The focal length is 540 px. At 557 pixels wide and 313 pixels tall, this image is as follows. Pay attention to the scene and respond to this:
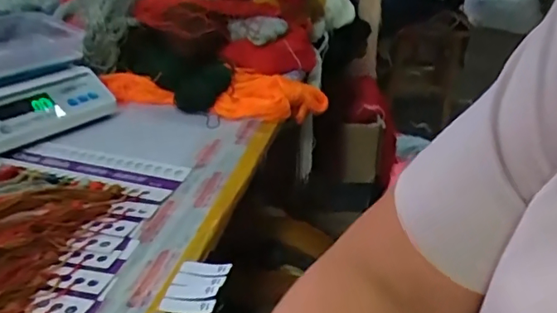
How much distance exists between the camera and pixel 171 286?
1.602 ft

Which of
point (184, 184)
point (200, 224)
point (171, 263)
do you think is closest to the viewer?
point (171, 263)

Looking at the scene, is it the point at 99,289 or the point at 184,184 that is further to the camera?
the point at 184,184

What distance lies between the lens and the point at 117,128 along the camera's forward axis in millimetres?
739

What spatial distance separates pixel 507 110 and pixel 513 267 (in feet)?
0.247

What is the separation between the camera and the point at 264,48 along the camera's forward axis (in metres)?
0.857

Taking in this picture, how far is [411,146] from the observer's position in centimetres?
151.6

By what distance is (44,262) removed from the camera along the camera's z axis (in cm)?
49.6

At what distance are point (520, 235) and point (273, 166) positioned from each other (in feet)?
2.243

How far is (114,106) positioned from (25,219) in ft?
0.928

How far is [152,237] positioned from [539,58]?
40.4 centimetres

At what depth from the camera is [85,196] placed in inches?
22.89

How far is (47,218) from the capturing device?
1.749 feet

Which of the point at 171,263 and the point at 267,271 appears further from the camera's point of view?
the point at 267,271

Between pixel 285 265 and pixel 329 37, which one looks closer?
pixel 285 265

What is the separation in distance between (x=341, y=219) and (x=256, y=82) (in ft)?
2.038

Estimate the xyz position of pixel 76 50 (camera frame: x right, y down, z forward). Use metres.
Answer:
(-0.296, -0.155, 0.790)

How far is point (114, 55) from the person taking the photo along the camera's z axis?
892 mm

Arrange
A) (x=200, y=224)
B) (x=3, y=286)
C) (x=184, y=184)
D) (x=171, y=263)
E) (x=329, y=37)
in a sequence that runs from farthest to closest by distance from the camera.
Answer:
1. (x=329, y=37)
2. (x=184, y=184)
3. (x=200, y=224)
4. (x=171, y=263)
5. (x=3, y=286)

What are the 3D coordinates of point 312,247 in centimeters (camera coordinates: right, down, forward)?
(5.9, 15.7, 93.0)

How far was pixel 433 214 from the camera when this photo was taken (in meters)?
0.276

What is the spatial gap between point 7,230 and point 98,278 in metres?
0.100

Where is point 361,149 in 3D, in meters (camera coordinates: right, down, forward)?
(0.198, -0.017, 1.281)
